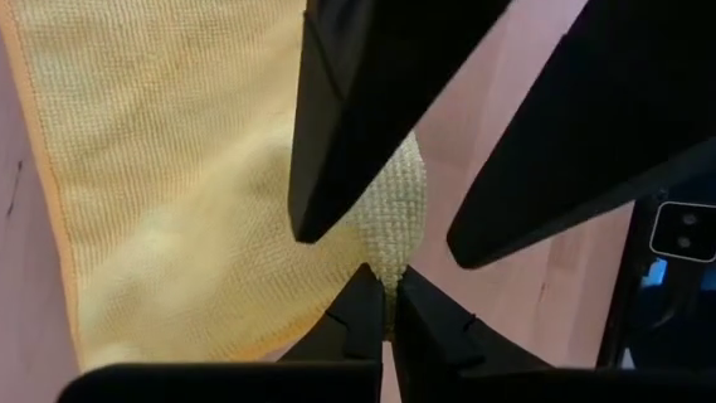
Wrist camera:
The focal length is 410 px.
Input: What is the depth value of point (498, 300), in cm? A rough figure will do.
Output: 27
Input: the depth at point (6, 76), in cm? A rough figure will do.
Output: 14
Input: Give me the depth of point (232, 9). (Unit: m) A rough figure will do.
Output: 0.16
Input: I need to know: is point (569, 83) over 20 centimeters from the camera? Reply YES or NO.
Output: NO
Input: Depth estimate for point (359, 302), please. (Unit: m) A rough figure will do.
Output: 0.08
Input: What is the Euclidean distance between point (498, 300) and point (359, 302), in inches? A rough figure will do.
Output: 9
